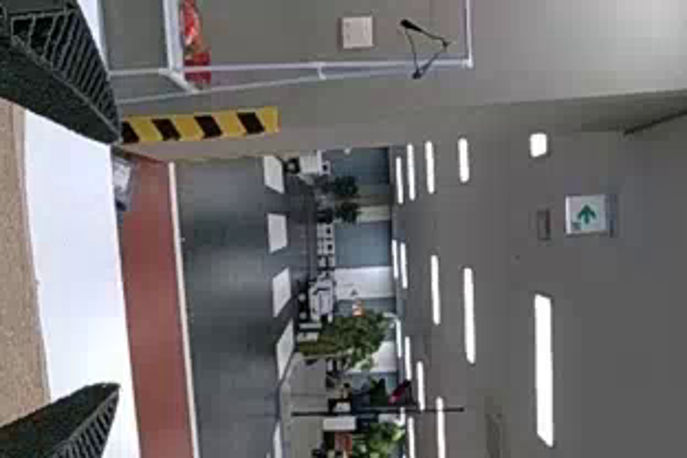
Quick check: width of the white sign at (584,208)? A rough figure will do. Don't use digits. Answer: Twenty-five centimetres
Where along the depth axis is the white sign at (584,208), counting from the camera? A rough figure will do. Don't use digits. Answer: Two hundred eighty-seven centimetres
